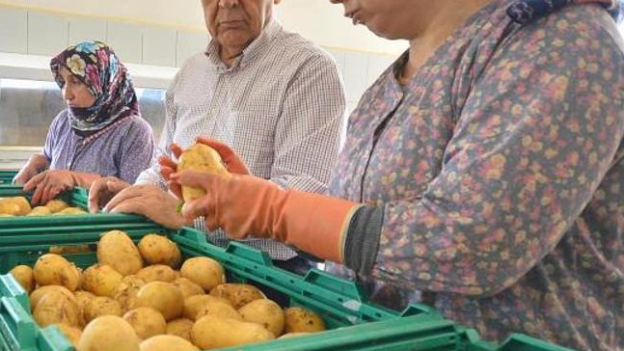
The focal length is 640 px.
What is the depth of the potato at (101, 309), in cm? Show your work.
Edge pixels: (83, 312), (122, 305)
True size ≈ 6.2 cm
Size in pixels = √((122 − 83)² + (312 − 305)²) = 40 px
Distance = focal length × true size ÷ size in pixels = 640 × 6.2 ÷ 40 = 99.2 cm
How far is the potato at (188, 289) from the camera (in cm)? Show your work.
Edge pixels: (172, 281), (205, 292)
True size ≈ 6.2 cm
Size in pixels = √((205 − 172)² + (292 − 281)²) = 35 px
Distance = focal length × true size ÷ size in pixels = 640 × 6.2 ÷ 35 = 113.4 cm
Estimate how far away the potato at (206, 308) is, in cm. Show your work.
Edge pixels: (183, 313), (233, 307)
True size ≈ 8.6 cm
Size in pixels = √((233 − 183)² + (313 − 307)²) = 50 px
Distance = focal length × true size ÷ size in pixels = 640 × 8.6 ÷ 50 = 110.1 cm
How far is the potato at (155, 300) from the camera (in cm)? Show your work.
Edge pixels: (133, 301), (184, 301)
True size ≈ 8.3 cm
Size in pixels = 184 − 133 = 51 px
Distance = focal length × true size ÷ size in pixels = 640 × 8.3 ÷ 51 = 104.2 cm
